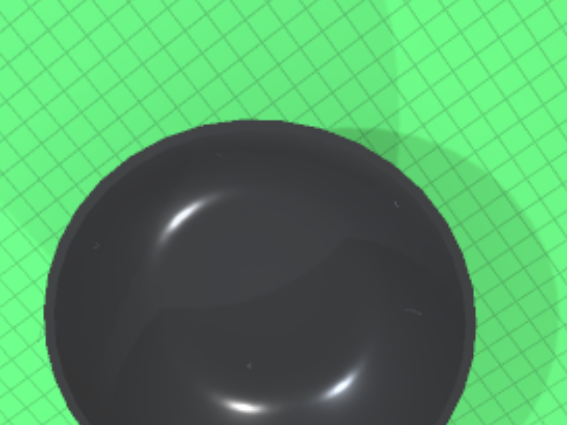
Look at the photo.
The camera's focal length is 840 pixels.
i need the depth for the bowl at (260,320)
Around 268 mm
Estimate the distance that separates point (123,388) and the bowl at (260,320).
Around 48 mm
Let me know the depth of point (356,297).
Around 265 mm
Distance of point (264,328) relative to point (111,353)?
Around 49 mm
In the actual world, point (356,297) is how far from point (511,3)?
Around 100 mm
For this image, determine the depth of point (123,388).
Around 260 mm
From where this photo was taken, how far away is point (511,3)?
Around 244 mm
What's the spatial distance between point (391,365) and point (424,274)?
Around 34 mm
